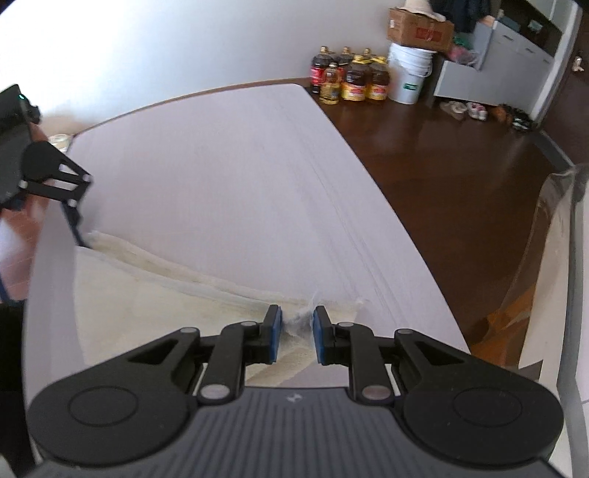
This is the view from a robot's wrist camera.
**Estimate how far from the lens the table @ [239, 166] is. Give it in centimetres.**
29.8

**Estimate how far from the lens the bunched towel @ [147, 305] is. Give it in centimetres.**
18.9

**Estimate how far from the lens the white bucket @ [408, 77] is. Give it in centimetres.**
148.6

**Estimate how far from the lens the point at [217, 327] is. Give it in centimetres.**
18.5

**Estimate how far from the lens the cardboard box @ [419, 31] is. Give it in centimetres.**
117.7

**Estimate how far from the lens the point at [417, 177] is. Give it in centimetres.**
128.4

